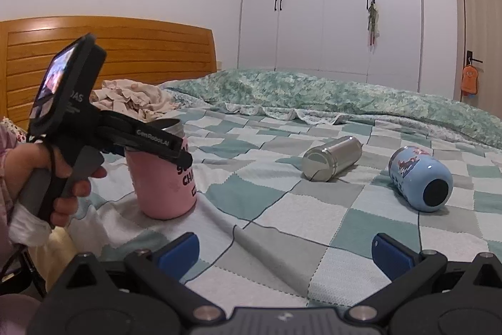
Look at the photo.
Which is it in the photo: is the silver steel cup at pixel <330, 159> to the left or to the right of the blue printed cup at pixel <421, 178>? left
Looking at the gripper camera image, is the silver steel cup at pixel <330, 159> wider than 0.03 metres? Yes.
With the pink cup at pixel <162, 185> as the goal, is the required motion of the blue printed cup at pixel <421, 178> to the left or to the right in the image? left
The pink cup at pixel <162, 185> is the goal; which way does the silver steel cup at pixel <330, 159> move relative to the camera: farther or closer? closer
